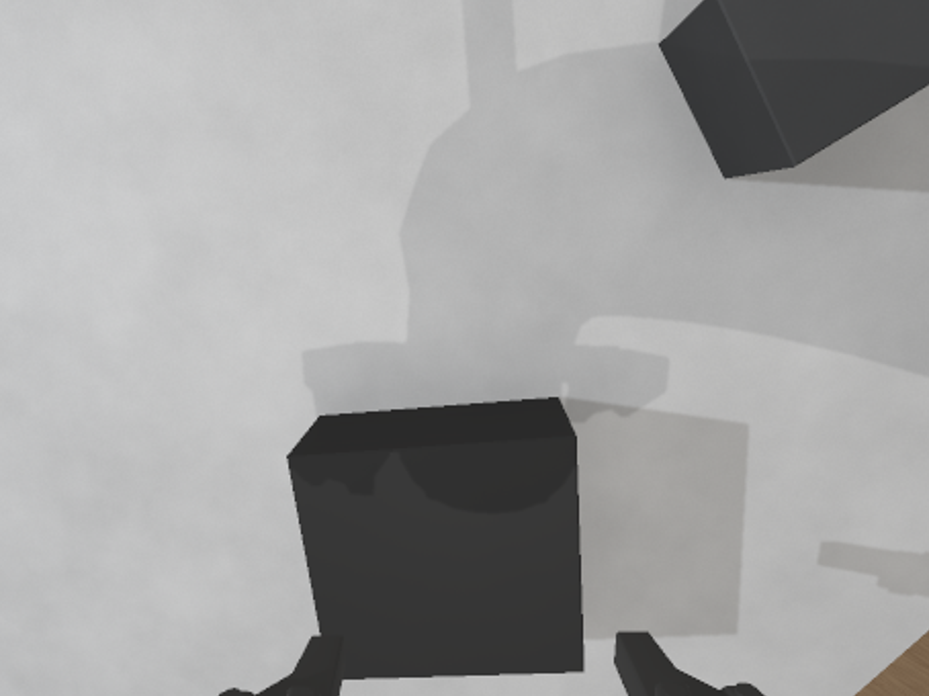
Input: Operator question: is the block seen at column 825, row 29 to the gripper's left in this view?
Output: no
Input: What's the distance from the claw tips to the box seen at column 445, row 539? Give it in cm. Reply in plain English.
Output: The Euclidean distance from the gripper fingertips to the box seen at column 445, row 539 is 6.3cm.
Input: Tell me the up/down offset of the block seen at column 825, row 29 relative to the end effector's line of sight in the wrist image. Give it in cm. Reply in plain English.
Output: For the arm to point straight at the block seen at column 825, row 29, its up/down shift in the gripper's own frame is 15.1cm up.
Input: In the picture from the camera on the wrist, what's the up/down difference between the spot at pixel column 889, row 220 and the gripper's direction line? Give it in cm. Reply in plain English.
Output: Aligning the fingers with the spot at pixel column 889, row 220, as seen in the wrist camera, takes a vertical move of 10.5cm up.
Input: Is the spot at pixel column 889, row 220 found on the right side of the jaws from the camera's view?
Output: yes
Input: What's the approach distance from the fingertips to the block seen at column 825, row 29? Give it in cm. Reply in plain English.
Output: The fingertips would draw even with the block seen at column 825, row 29 after a forward move of 5.0cm.
